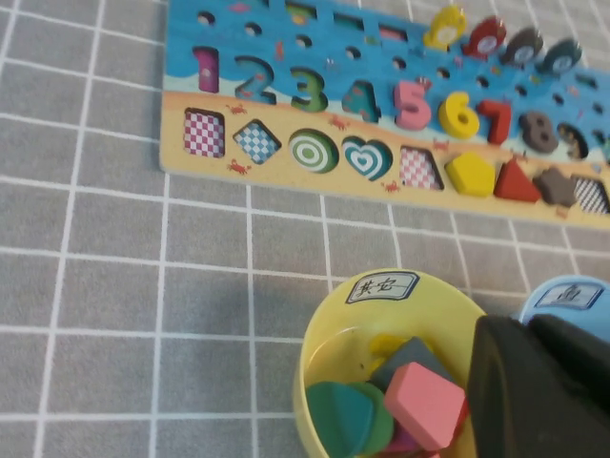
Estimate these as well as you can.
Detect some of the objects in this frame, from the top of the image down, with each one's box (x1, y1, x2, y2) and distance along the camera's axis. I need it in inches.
- wooden puzzle board: [161, 0, 610, 227], 15.0 in
- pink number five: [394, 81, 432, 130], 16.2 in
- yellow number six: [438, 92, 479, 139], 16.5 in
- red number seven: [477, 99, 512, 145], 17.3 in
- yellow hexagon block: [445, 152, 496, 197], 15.6 in
- red triangle block: [494, 158, 541, 202], 16.2 in
- dark gray block: [533, 167, 577, 208], 16.6 in
- yellow bowl: [293, 269, 484, 458], 12.1 in
- dark gray block: [370, 337, 455, 392], 11.9 in
- pink block: [384, 363, 465, 450], 10.1 in
- green block: [350, 383, 395, 454], 10.3 in

